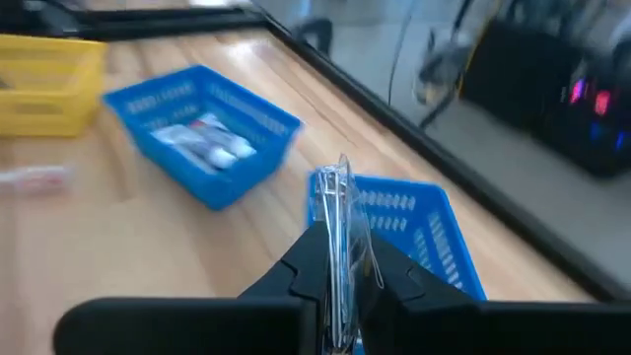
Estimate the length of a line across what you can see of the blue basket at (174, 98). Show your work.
Physical size ≈ 15.4 cm
Edges: (151, 79), (268, 175)
Size in pixels = sqrt((268 - 151)^2 + (175 - 79)^2) = 151 px
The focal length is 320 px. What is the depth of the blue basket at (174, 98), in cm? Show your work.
Distance = focal length * physical size / size in pixels = 320 * 15.4 / 151 = 32.6 cm
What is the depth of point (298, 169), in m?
0.342
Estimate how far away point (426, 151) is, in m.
0.384
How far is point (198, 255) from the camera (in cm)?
25.3
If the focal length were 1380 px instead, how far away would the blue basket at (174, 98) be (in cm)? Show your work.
Distance = focal length * physical size / size in pixels = 1380 * 15.4 / 151 = 140.7 cm
